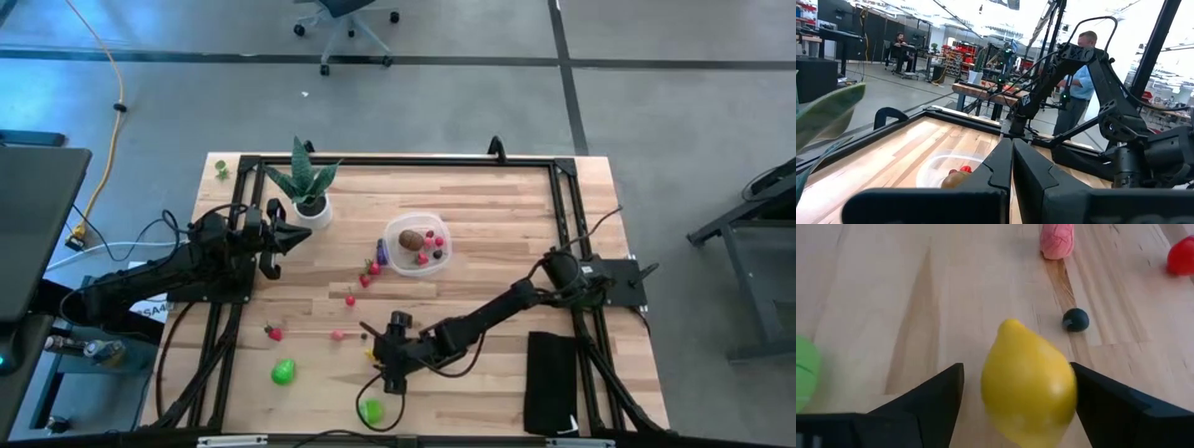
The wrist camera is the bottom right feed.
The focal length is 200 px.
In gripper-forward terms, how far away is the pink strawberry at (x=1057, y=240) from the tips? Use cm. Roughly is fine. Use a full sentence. The approach depth from the fingertips to the pink strawberry at (x=1057, y=240) is about 6cm.
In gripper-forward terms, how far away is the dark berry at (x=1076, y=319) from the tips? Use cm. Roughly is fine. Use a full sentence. The approach depth from the fingertips to the dark berry at (x=1076, y=319) is about 2cm.
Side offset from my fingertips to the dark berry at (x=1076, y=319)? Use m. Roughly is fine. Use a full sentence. For the fingers to line up with the dark berry at (x=1076, y=319), the hand should shift 0.04m to the right.
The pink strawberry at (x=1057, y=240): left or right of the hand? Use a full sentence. Compared with the jaws, the pink strawberry at (x=1057, y=240) is off to the right.
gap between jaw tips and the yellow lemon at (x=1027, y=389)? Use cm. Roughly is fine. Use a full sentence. Measured from the fingertips, the yellow lemon at (x=1027, y=389) is 4cm away.
